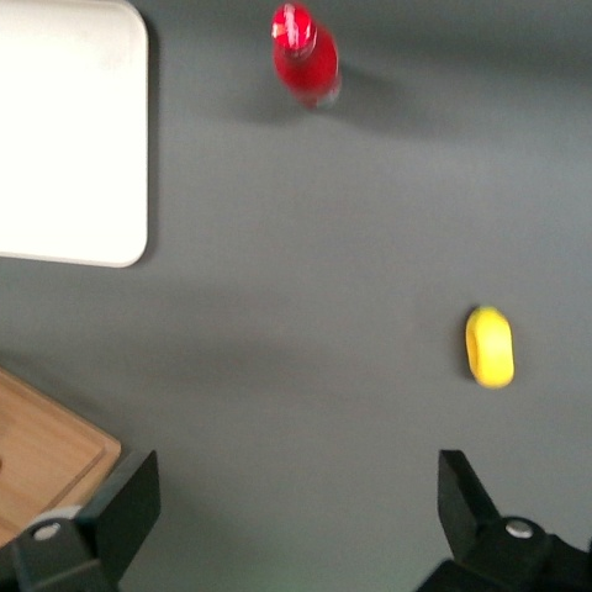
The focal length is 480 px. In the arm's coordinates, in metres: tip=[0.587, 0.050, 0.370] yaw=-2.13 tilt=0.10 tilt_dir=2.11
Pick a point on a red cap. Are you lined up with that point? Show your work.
Red cap: at (294, 25)
Spot straight below the gripper: (329, 271)
Gap right in the picture ~ -0.014 m
Gap up in the picture ~ 0.194 m
Picture right, in the arm's axes = (cos(yaw), sin(yaw)) = (cos(-2.13), sin(-2.13)) = (-0.531, -0.848)
Picture up, in the arm's axes = (-sin(yaw), cos(yaw)) = (0.848, -0.531)
Move = gap right * picture right + gap up * picture up = -0.014 * (-0.531, -0.848) + 0.194 * (0.848, -0.531) = (0.172, -0.091) m
New position = tip + move = (0.587, 0.050) + (0.172, -0.091) = (0.759, -0.041) m
Length of the move = sqrt(0.172**2 + (-0.091)**2) = 0.195 m
Lined up (within 0.02 m)? 0.195 >= 0.02, so no
